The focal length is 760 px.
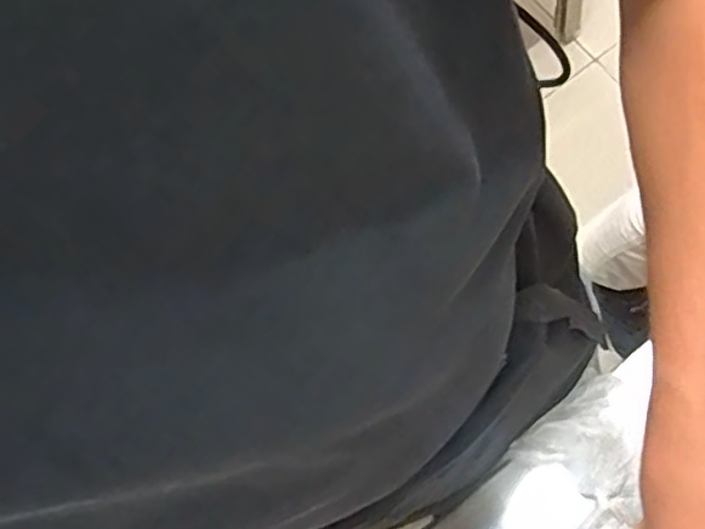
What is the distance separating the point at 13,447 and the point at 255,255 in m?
0.086

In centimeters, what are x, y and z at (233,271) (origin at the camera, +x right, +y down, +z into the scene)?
(-3.5, 0.3, 25.0)

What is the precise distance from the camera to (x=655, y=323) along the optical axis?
12.67 inches

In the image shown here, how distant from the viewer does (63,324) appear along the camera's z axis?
0.228m

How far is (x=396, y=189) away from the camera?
10.40 inches

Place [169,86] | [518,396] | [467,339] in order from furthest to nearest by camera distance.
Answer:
[518,396], [467,339], [169,86]

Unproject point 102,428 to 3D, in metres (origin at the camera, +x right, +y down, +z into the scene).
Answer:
(-0.073, 0.050, 0.245)

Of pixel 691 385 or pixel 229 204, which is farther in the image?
pixel 691 385

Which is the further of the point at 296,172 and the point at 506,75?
the point at 506,75

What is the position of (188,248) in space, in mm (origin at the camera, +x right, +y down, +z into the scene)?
(-46, -4, 238)

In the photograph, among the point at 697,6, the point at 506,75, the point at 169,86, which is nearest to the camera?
the point at 169,86

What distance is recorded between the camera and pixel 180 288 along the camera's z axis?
243mm

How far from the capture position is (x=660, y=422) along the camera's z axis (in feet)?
1.070

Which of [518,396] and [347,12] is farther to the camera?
[518,396]

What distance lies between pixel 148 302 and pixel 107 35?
84 millimetres

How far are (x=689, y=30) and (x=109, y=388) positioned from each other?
0.230 metres

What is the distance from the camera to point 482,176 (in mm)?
298

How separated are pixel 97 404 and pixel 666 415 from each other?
232mm

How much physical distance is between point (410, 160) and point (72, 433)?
0.134 meters

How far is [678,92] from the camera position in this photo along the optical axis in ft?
0.917

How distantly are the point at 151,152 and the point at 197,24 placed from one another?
0.039 m

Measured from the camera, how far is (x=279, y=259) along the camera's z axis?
10.07 inches

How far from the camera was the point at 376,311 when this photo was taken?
28.3 centimetres
